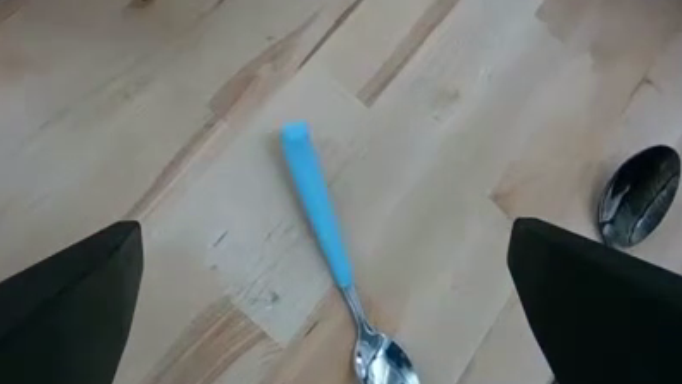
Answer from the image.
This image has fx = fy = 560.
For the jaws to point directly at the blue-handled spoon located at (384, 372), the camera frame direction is down.
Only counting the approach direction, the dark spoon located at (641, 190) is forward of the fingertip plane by 20.7 centimetres.
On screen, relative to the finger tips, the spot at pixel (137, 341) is lower.
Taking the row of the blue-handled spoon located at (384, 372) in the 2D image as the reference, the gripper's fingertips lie above it.
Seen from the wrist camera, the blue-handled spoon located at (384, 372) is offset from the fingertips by 4.3 centimetres to the right.
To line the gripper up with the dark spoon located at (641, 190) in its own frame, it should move 20.8 centimetres to the right and 8.4 centimetres down.
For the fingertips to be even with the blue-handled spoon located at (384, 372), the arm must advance 12.5 centimetres.
